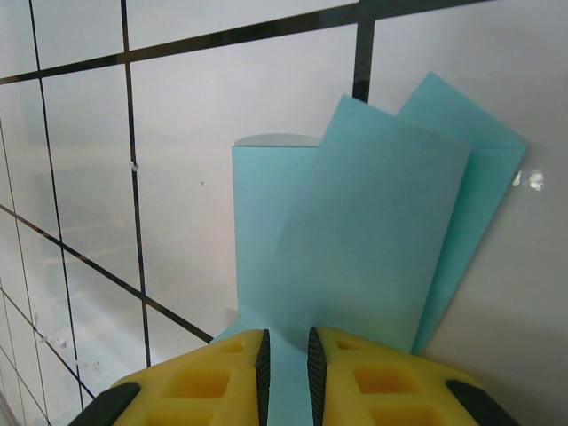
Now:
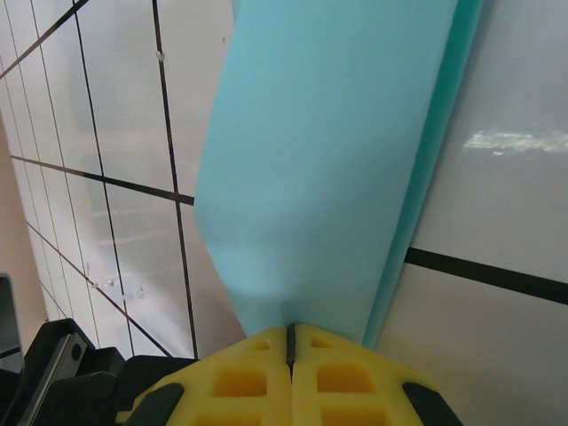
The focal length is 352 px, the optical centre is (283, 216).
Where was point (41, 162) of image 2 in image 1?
out of view
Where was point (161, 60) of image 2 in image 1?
[134, 170]
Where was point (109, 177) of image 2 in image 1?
[68, 246]
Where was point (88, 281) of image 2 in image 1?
[35, 331]
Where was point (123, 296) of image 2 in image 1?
[76, 361]
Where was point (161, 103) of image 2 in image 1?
[131, 206]
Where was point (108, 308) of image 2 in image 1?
[58, 365]
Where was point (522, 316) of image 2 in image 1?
out of view
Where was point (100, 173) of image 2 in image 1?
[58, 237]
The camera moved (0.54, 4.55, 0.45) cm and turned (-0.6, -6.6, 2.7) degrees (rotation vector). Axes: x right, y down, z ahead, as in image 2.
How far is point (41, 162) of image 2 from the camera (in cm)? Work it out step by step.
Same point in image 1: out of view, so can't triangulate
Estimated depth ≈ 36.4 cm
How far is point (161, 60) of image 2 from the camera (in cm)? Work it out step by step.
Same point in image 1: (134, 170)
Lens distortion: small
Without the rotation = (134, 170) rotated by (0.6, 6.6, -2.7) degrees = (178, 174)
Parallax in y = 174 - 60 = 114 px
Pixels from centre = 174 - 216 = -42 px
Depth = (focal length · move down - pixels from centre · move ahead) / parallax = (352 · 4.55 - (-42) · 0.45) / 114 = (1601.6 - (-18.9)) / 114 = 1620.5 / 114 = 14.2 cm
